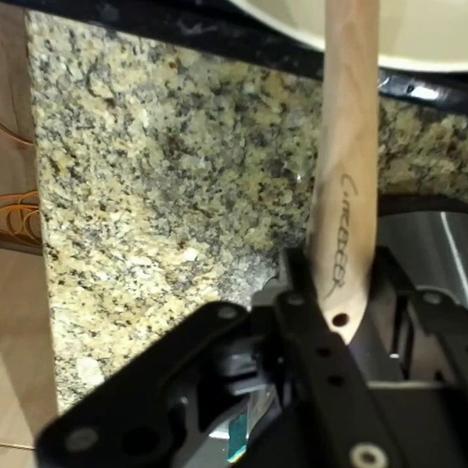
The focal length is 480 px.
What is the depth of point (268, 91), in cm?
32.1
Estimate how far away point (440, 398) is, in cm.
9.3
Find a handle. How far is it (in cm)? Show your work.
Pixel: (344, 199)
Opposite edges: (316, 168), (376, 172)
Size in pixels = sqrt((376 - 316)**2 + (172 - 168)**2) = 60 px
Real size ~ 2.0 cm
Distance from the camera = focal length * real size / size in pixels = 480 * 2.0 / 60 = 16.0 cm
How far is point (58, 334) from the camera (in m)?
0.53
